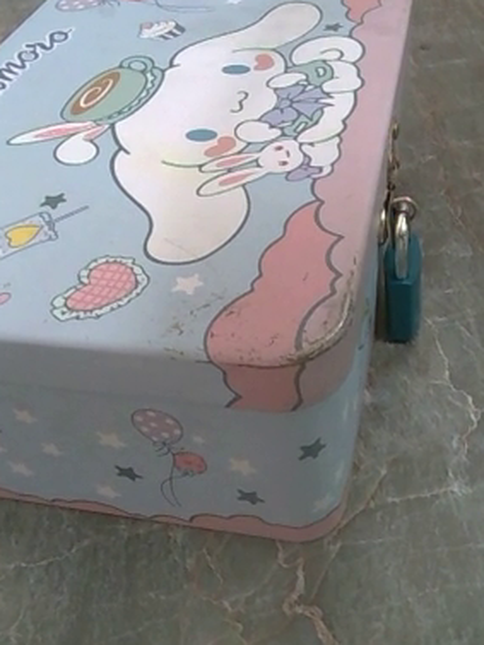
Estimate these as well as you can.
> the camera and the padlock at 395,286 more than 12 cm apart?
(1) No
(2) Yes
(2)
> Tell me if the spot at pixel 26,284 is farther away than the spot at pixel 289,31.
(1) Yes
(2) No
(2)
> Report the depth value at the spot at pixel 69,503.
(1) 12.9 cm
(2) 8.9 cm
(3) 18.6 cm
(3)
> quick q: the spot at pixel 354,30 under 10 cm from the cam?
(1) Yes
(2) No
(2)
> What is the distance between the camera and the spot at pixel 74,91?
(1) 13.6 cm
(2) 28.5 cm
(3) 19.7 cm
(3)
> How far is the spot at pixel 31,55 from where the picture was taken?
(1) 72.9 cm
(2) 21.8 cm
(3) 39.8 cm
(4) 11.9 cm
(2)
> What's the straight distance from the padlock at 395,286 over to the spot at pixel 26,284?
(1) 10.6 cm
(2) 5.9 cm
(1)
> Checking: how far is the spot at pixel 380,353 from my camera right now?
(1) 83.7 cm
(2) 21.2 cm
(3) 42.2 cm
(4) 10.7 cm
(2)
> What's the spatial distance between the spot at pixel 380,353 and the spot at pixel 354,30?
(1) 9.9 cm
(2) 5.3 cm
(1)
